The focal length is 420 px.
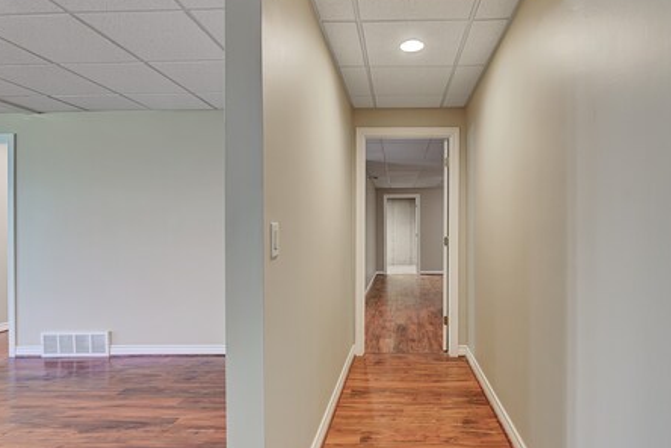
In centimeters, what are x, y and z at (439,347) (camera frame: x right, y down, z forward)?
(105, 123, 411)

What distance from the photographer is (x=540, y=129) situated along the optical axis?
1725 millimetres

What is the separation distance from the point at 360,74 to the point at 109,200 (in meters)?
2.72

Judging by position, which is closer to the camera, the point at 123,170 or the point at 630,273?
the point at 630,273

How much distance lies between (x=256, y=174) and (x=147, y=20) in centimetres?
152

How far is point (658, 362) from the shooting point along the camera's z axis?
0.91 metres

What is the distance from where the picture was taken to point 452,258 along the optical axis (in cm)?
380

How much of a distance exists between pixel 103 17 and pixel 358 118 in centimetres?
208

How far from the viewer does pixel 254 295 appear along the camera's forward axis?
4.54 ft

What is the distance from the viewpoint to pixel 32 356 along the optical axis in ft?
14.2

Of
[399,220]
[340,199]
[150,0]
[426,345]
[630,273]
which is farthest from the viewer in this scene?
[399,220]

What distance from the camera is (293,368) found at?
1792 millimetres

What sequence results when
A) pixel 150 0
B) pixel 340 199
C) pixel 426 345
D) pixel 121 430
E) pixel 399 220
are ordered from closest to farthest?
pixel 150 0 < pixel 121 430 < pixel 340 199 < pixel 426 345 < pixel 399 220

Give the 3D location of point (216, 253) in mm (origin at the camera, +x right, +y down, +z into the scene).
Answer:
(-1071, 278, 4130)

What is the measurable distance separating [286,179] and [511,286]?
1.35 metres

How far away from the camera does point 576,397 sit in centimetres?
135

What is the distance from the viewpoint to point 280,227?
1.60 metres

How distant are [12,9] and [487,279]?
119 inches

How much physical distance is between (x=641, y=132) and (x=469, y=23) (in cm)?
151

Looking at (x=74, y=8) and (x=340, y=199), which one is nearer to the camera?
(x=74, y=8)

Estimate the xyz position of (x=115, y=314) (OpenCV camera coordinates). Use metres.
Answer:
(-2.01, 0.84, 4.26)

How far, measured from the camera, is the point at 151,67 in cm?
308

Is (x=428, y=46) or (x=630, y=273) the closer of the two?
(x=630, y=273)
